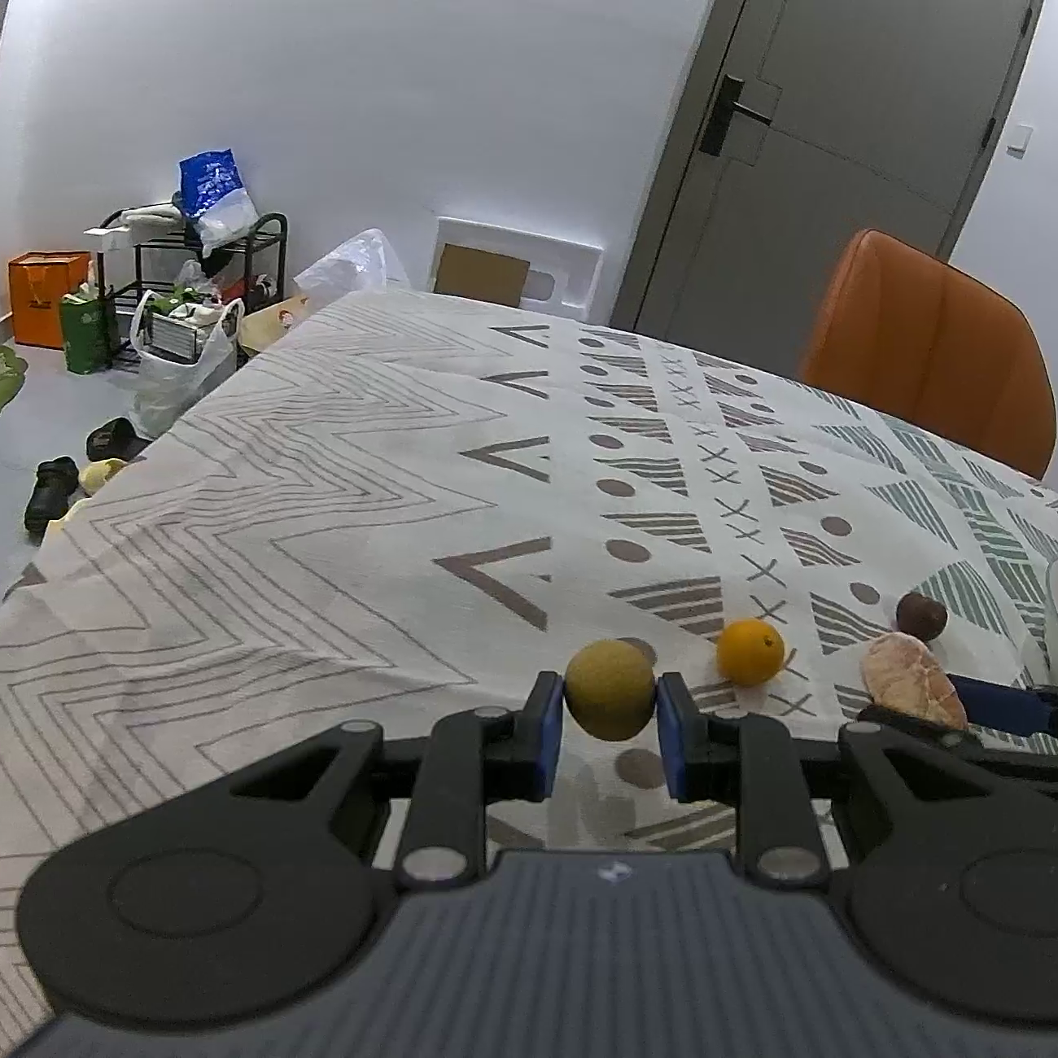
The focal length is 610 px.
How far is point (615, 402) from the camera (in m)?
0.37
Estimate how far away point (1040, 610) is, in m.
0.33
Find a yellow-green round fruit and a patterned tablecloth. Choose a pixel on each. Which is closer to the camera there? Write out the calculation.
Yellow-green round fruit: at (609, 688), depth ≈ 14.2 cm
Patterned tablecloth: at (295, 505), depth ≈ 22.0 cm
Comparison: 14.2 < 22.0
Answer: yellow-green round fruit
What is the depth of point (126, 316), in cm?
141.2
